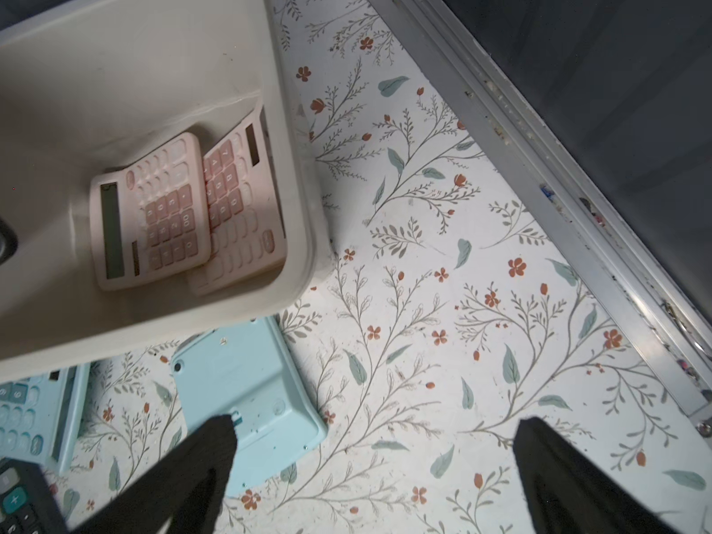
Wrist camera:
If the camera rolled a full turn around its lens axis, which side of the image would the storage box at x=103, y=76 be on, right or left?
left
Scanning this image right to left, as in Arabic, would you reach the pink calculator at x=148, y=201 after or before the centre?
after
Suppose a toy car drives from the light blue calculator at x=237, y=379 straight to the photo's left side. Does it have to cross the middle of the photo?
no
